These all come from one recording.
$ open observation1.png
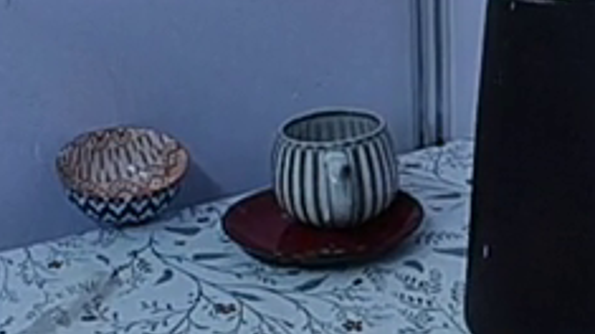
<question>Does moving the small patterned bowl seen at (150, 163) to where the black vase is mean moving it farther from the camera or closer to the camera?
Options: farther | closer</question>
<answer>closer</answer>
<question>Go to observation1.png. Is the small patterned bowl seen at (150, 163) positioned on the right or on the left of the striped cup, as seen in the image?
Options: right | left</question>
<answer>left</answer>
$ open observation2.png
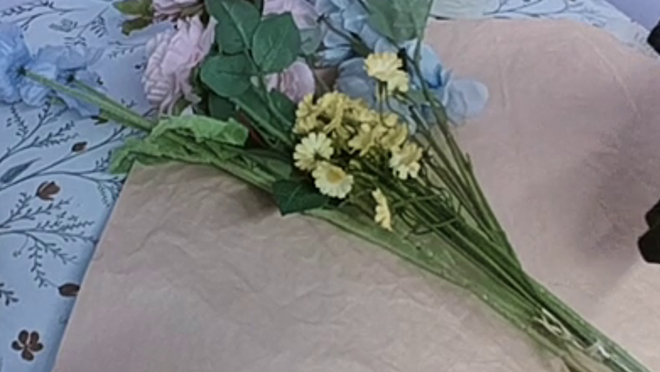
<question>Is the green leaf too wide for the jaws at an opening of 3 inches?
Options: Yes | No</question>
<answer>No</answer>
